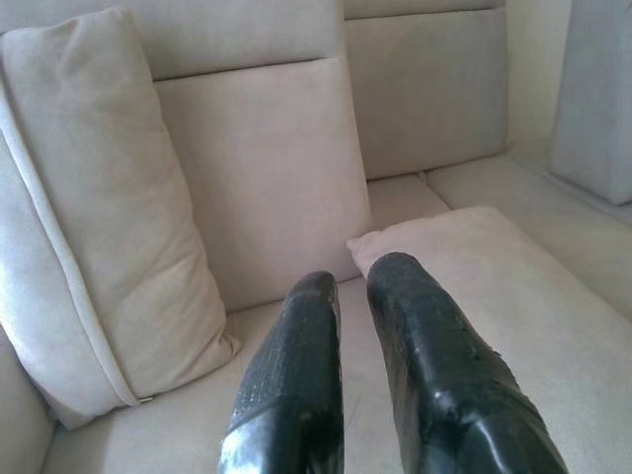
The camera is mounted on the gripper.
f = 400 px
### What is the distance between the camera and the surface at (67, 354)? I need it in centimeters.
It's 51.2 cm away.

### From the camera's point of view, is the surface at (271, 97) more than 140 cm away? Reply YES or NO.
NO

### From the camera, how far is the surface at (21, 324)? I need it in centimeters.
It's 50.5 cm away.

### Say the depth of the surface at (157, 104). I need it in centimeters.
55.1 cm from the camera.

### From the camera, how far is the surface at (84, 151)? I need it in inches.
The depth is 18.8 in.

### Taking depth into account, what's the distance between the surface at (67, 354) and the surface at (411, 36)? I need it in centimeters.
I get 97.2 cm.

